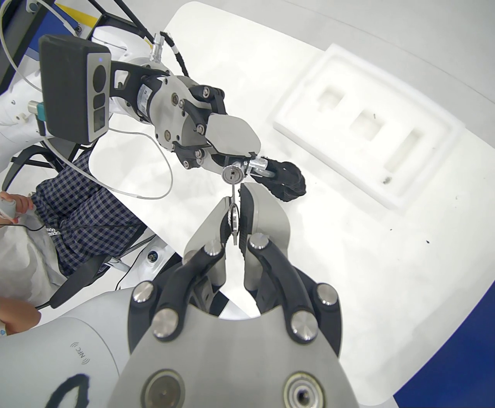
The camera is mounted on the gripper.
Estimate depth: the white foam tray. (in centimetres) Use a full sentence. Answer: The camera sees the white foam tray at a depth of 35.2 cm.
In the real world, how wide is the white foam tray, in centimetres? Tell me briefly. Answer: The white foam tray is approximately 21.4 cm in width.
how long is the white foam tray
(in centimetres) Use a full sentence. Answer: Based on the photo, the length of the white foam tray is estimated at 32.1 cm.
